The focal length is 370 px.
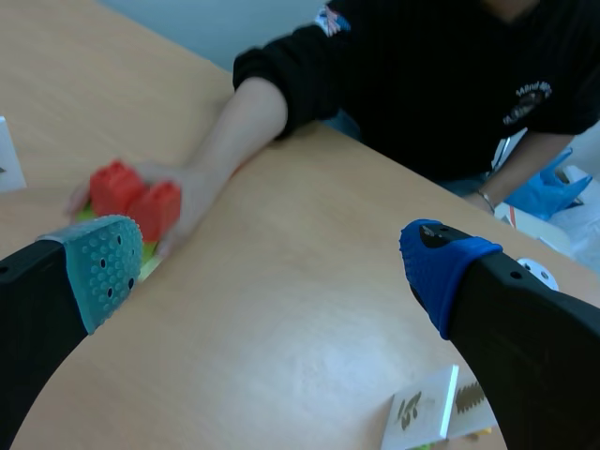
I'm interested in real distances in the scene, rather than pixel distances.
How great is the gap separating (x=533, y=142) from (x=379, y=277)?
0.492 metres

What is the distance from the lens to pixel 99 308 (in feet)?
0.336

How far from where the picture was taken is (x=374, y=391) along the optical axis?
374 millimetres

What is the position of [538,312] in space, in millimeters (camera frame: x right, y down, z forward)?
(44, 17, 68)

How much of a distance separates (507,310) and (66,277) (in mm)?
102

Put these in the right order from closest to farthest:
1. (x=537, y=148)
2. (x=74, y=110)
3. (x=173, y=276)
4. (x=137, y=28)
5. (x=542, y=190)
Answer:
1. (x=173, y=276)
2. (x=74, y=110)
3. (x=137, y=28)
4. (x=537, y=148)
5. (x=542, y=190)

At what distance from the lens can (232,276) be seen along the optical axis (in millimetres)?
407

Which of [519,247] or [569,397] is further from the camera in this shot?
[519,247]

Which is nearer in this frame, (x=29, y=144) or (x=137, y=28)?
(x=29, y=144)

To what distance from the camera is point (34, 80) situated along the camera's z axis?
0.499m

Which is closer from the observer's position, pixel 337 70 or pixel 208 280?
pixel 208 280

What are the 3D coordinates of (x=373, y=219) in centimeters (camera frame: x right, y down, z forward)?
(9.7, -0.5, 52.5)

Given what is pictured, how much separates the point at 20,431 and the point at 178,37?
1008 millimetres

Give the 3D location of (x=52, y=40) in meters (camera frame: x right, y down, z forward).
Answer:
(-0.393, -0.283, 0.562)

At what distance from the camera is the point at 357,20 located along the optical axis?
0.546 meters

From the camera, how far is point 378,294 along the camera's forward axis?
0.448 m

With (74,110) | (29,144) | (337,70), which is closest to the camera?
(29,144)

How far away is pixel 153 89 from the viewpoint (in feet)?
1.832

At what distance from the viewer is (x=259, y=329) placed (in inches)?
14.89

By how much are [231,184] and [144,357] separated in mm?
238

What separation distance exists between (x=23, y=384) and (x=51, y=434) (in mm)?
273

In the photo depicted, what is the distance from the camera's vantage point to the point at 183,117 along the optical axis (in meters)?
0.539

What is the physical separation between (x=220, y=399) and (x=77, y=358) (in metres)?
0.129
